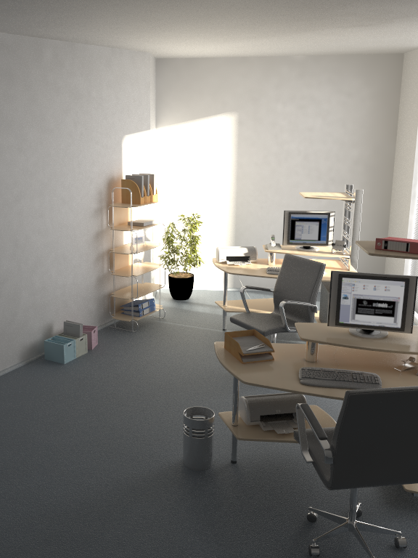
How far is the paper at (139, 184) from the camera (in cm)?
697.7
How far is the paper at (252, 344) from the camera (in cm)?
433.4
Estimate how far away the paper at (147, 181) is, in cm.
717.3
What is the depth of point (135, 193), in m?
6.908
